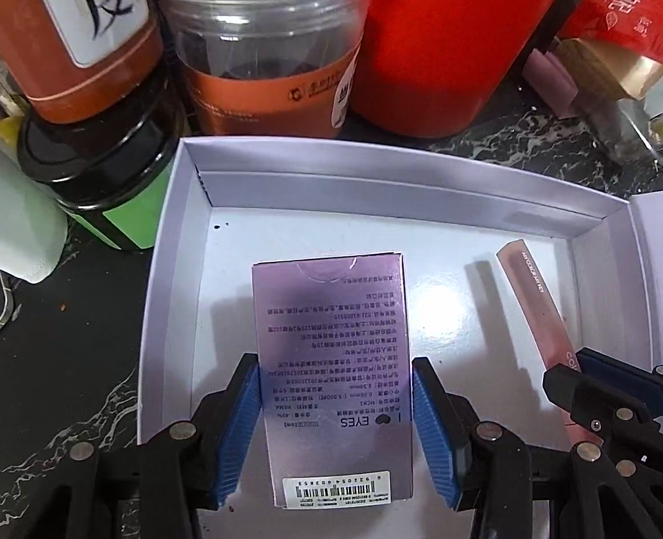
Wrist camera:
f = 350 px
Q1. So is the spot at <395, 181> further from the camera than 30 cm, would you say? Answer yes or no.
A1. no

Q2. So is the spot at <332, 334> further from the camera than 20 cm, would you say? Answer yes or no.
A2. no

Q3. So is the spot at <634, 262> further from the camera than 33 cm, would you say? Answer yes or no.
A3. no

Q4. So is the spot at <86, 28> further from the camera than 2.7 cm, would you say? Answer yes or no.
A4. yes

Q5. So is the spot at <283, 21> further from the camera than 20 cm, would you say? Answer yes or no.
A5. no

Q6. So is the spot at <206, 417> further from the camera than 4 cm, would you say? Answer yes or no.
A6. yes

